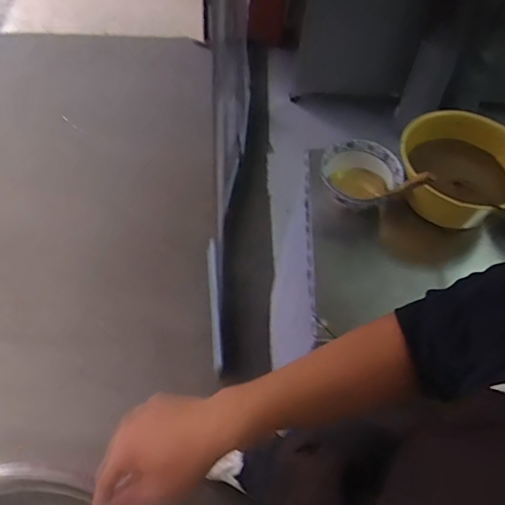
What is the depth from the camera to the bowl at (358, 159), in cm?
104.7
